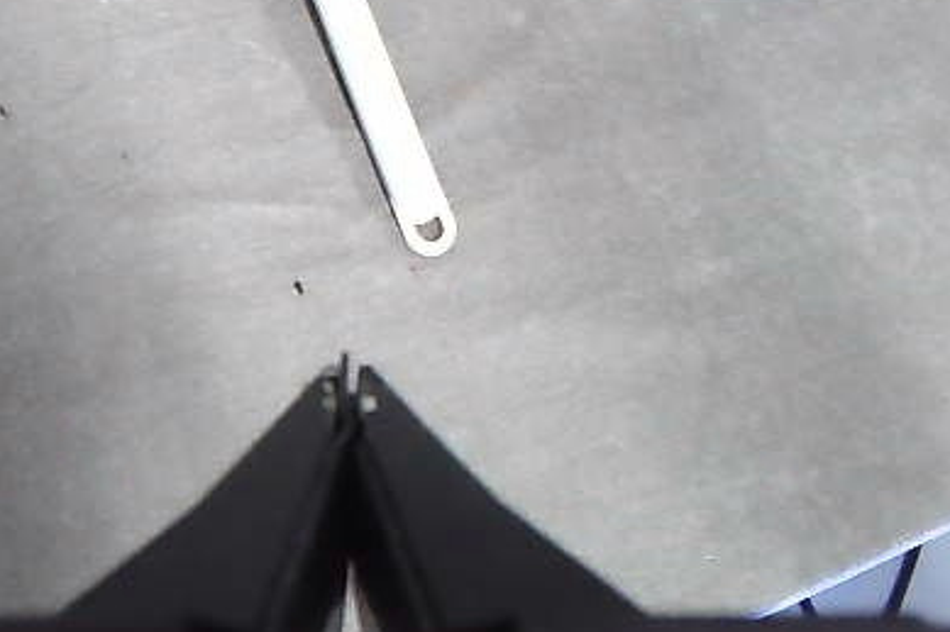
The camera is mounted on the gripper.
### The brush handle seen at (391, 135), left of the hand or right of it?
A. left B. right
B

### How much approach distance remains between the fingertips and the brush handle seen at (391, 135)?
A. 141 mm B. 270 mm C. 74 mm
B

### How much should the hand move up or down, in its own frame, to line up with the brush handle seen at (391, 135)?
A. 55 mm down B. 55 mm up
A

